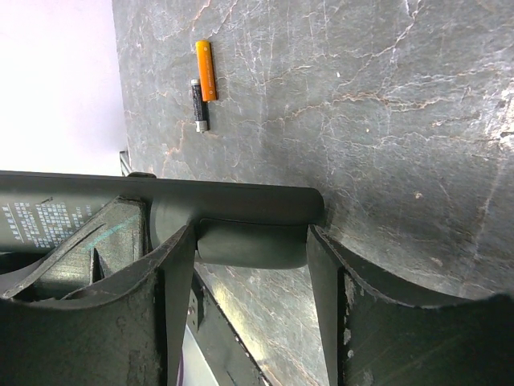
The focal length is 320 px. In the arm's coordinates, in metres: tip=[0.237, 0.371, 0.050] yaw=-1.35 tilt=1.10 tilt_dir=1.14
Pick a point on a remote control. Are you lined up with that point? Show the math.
Remote control: at (160, 200)
Where the gripper would land if lowered straight down: (263, 228)
Error right in the image: about -0.034 m
Error up in the image: about 0.013 m
Image right, in the arm's axes = (cos(yaw), sin(yaw)) = (cos(-1.35), sin(-1.35)) = (0.219, -0.976)
Image up, in the arm's axes = (-sin(yaw), cos(yaw)) = (0.976, 0.219)
Move = error right * image right + error up * image up = -0.034 * (0.219, -0.976) + 0.013 * (0.976, 0.219) = (0.005, 0.036) m
Goal = tip + move = (0.237, 0.371) + (0.005, 0.036) = (0.242, 0.407) m
Length of the move = sqrt(0.005^2 + 0.036^2) = 0.036 m
Lined up (within 0.02 m)? 0.036 >= 0.02, so no
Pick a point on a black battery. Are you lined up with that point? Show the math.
Black battery: at (200, 104)
Where the gripper would land if lowered straight down: (263, 228)
Error right in the image: about -0.130 m
Error up in the image: about 0.055 m
Image right, in the arm's axes = (cos(yaw), sin(yaw)) = (cos(-1.35), sin(-1.35)) = (0.219, -0.976)
Image up, in the arm's axes = (-sin(yaw), cos(yaw)) = (0.976, 0.219)
Move = error right * image right + error up * image up = -0.130 * (0.219, -0.976) + 0.055 * (0.976, 0.219) = (0.025, 0.139) m
Goal = tip + move = (0.237, 0.371) + (0.025, 0.139) = (0.262, 0.510) m
Length of the move = sqrt(0.025^2 + 0.139^2) = 0.141 m
Lined up (within 0.02 m)? 0.141 >= 0.02, so no
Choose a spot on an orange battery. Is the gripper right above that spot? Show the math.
Orange battery: at (206, 71)
Where the gripper would land if lowered straight down: (263, 228)
Error right in the image: about -0.112 m
Error up in the image: about 0.080 m
Image right, in the arm's axes = (cos(yaw), sin(yaw)) = (cos(-1.35), sin(-1.35)) = (0.219, -0.976)
Image up, in the arm's axes = (-sin(yaw), cos(yaw)) = (0.976, 0.219)
Move = error right * image right + error up * image up = -0.112 * (0.219, -0.976) + 0.080 * (0.976, 0.219) = (0.054, 0.127) m
Goal = tip + move = (0.237, 0.371) + (0.054, 0.127) = (0.291, 0.498) m
Length of the move = sqrt(0.054^2 + 0.127^2) = 0.138 m
Lined up (within 0.02 m)? 0.138 >= 0.02, so no
